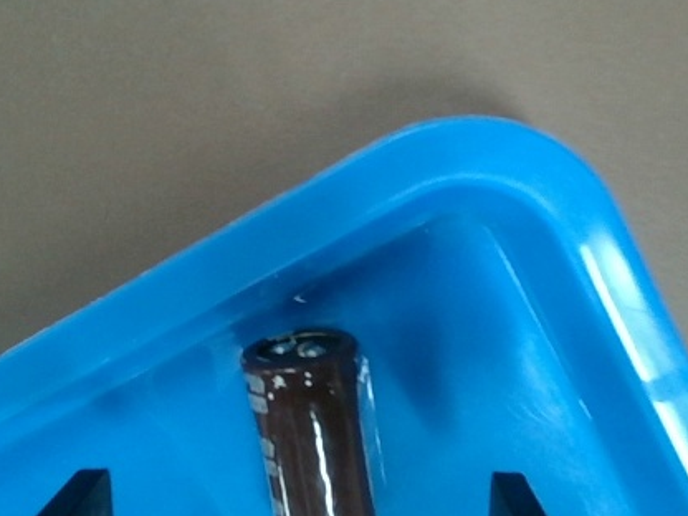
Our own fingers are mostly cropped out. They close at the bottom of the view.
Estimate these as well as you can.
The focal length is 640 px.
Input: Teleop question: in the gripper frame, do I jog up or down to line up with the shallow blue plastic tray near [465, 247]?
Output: Go up.
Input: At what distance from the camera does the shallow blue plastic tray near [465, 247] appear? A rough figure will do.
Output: The depth is 17 cm.
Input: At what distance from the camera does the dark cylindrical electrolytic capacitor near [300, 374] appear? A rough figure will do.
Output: The depth is 15 cm.
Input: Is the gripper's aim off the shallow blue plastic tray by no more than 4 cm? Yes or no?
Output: no
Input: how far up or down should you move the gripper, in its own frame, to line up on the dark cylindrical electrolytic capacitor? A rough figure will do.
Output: Offset is 4 cm up.
